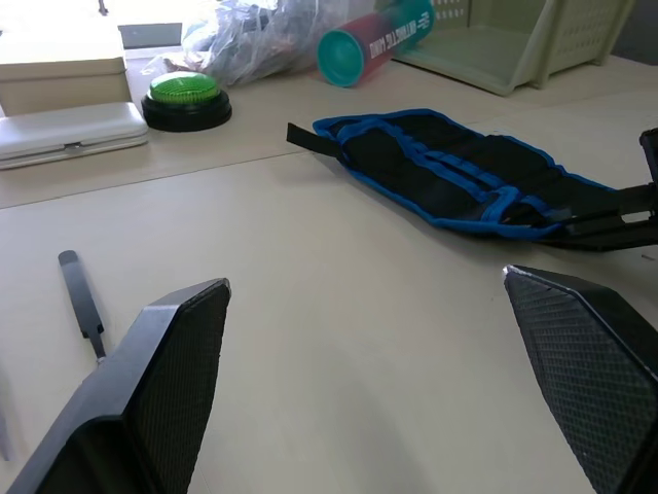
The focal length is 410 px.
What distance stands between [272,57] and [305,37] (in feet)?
0.164

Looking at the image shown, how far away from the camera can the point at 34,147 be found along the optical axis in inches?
11.95

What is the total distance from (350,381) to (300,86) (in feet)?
1.289

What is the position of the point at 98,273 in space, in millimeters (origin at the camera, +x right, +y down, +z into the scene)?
(-128, 16, 223)

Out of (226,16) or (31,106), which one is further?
(226,16)

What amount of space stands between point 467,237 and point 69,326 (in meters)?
0.234

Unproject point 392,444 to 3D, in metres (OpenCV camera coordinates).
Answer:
(0.025, 0.080, 0.160)

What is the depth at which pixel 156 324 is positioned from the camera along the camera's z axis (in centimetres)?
6.9

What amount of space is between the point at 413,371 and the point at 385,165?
177 mm

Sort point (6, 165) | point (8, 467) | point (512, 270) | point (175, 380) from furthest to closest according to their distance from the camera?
point (6, 165), point (8, 467), point (512, 270), point (175, 380)

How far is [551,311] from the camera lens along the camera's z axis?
80mm

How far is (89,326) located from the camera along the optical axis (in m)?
0.191

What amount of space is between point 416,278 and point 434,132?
0.183m

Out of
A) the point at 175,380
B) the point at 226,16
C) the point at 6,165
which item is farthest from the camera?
the point at 226,16

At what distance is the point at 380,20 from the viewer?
491 mm

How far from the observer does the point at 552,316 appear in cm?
8.0

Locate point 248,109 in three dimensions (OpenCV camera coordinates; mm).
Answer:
(-85, -142, 423)

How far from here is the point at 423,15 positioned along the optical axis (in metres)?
0.556

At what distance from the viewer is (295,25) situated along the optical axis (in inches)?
17.99

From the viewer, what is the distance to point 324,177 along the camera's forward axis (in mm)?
320

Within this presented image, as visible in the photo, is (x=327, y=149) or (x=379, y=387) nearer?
(x=379, y=387)

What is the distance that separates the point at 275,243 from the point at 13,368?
14.1cm
